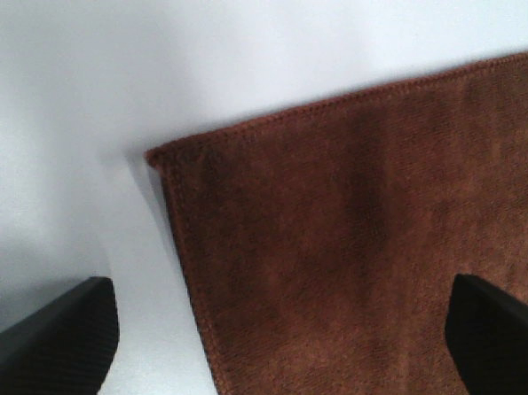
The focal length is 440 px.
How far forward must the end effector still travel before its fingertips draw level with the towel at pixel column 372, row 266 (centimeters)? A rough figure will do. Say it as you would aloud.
Four centimetres.
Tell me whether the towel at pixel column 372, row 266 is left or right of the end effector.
Right.
